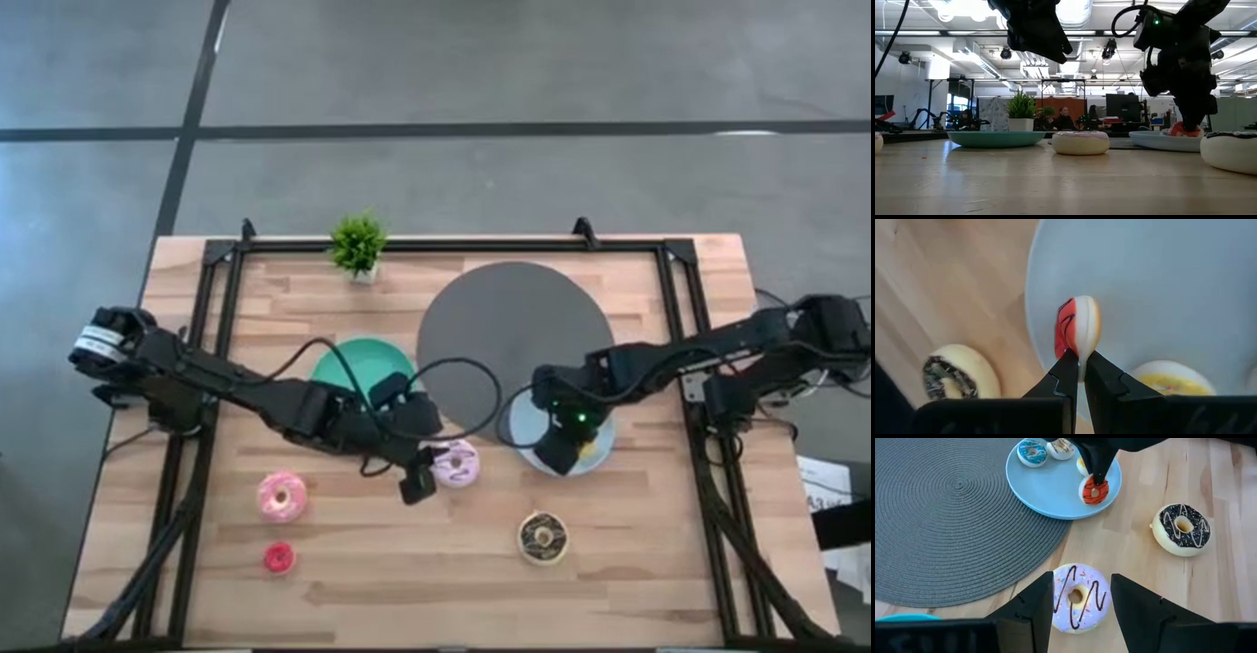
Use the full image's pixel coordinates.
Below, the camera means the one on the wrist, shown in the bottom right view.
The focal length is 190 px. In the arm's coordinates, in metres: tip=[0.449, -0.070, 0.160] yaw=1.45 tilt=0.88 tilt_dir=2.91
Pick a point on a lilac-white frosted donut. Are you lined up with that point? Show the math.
Lilac-white frosted donut: at (1078, 596)
Spot straight below the gripper: (1063, 619)
Offset right in the image ≈ 0.020 m
Offset up in the image ≈ 0.029 m
Image right, in the arm's axes = (cos(yaw), sin(yaw)) = (cos(1.45), sin(1.45)) = (0.121, 0.993)
Image up, in the arm's axes = (-sin(yaw), cos(yaw)) = (-0.993, 0.121)
Move = offset right × image right + offset up × image up = 0.020 × (0.121, 0.993) + 0.029 × (-0.993, 0.121) = (-0.026, 0.023) m
New position = tip + move = (0.449, -0.070) + (-0.026, 0.023) = (0.423, -0.047) m
Distance to move = √((-0.026)² + 0.023²) = 0.035 m
Lined up (within 0.02 m)? 0.035 ≥ 0.02, so no
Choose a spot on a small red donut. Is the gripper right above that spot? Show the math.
Small red donut: at (1093, 491)
Spot straight below the gripper: (1063, 619)
Offset right in the image ≈ 0.041 m
Offset up in the image ≈ 0.179 m
Image right, in the arm's axes = (cos(yaw), sin(yaw)) = (cos(1.45), sin(1.45)) = (0.121, 0.993)
Image up, in the arm's axes = (-sin(yaw), cos(yaw)) = (-0.993, 0.121)
Move = offset right × image right + offset up × image up = 0.041 × (0.121, 0.993) + 0.179 × (-0.993, 0.121) = (-0.173, 0.062) m
New position = tip + move = (0.449, -0.070) + (-0.173, 0.062) = (0.276, -0.008) m
Distance to move = √((-0.173)² + 0.062²) = 0.184 m
Lined up (within 0.02 m)? 0.184 ≥ 0.02, so no
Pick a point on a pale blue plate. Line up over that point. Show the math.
Pale blue plate: at (1049, 488)
Spot straight below the gripper: (1063, 619)
Offset right in the image ≈ -0.025 m
Offset up in the image ≈ 0.204 m
Image right, in the arm's axes = (cos(yaw), sin(yaw)) = (cos(1.45), sin(1.45)) = (0.121, 0.993)
Image up, in the arm's axes = (-sin(yaw), cos(yaw)) = (-0.993, 0.121)
Move = offset right × image right + offset up × image up = -0.025 × (0.121, 0.993) + 0.204 × (-0.993, 0.121) = (-0.206, 0.000) m
New position = tip + move = (0.449, -0.070) + (-0.206, 0.000) = (0.243, -0.070) m
Distance to move = √((-0.206)² + 0.000²) = 0.206 m
Lined up already (within 0.02 m)? 0.206 ≥ 0.02, so no
